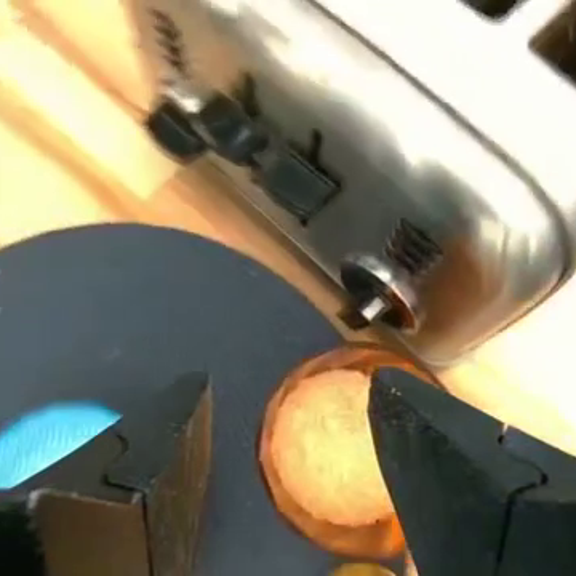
To line the hand up with the cup at 330,448, how far left or right, and how far up or down?
Answer:
right by 0.030 meters and down by 0.105 meters
How much more forward travel do the fingers need to be level with the cup at 330,448?
Answer:
about 0.114 meters
